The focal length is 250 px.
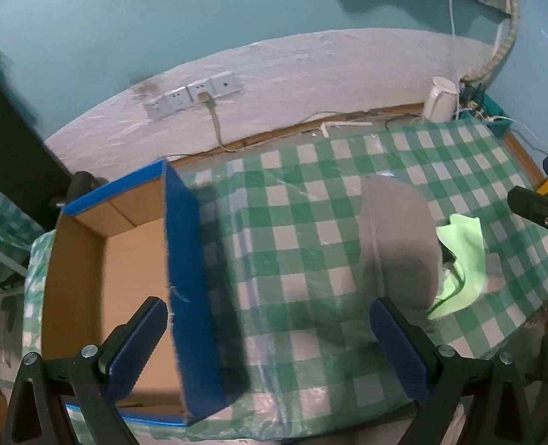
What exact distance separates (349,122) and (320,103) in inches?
6.43

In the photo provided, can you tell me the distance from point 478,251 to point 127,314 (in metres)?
0.500

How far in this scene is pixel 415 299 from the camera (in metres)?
0.202

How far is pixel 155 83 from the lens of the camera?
2.188 feet

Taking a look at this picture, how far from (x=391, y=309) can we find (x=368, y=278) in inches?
6.15

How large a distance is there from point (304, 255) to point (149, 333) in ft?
0.812

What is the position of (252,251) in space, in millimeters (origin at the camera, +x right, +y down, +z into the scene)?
(-27, 37, 312)

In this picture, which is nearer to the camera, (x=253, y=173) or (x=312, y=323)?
(x=312, y=323)

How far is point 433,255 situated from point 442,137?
0.995 ft

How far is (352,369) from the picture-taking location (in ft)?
0.755

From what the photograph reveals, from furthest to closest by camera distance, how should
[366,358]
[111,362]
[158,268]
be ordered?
[158,268] → [366,358] → [111,362]

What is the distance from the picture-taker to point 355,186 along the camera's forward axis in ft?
1.197

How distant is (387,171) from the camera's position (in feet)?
1.220

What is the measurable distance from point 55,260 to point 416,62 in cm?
127.2

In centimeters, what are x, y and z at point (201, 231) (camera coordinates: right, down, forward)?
(-10.9, 1.3, 36.4)

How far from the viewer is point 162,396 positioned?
247 mm

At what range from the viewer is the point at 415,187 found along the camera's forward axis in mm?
355

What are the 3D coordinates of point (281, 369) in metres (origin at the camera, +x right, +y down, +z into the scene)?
(0.009, 0.160, 0.236)

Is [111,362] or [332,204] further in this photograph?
[332,204]

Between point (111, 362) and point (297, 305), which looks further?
point (297, 305)

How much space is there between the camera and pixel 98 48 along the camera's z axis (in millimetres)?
480

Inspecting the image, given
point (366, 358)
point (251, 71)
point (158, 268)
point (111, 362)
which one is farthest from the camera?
point (251, 71)

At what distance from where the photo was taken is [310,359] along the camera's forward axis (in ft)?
0.794
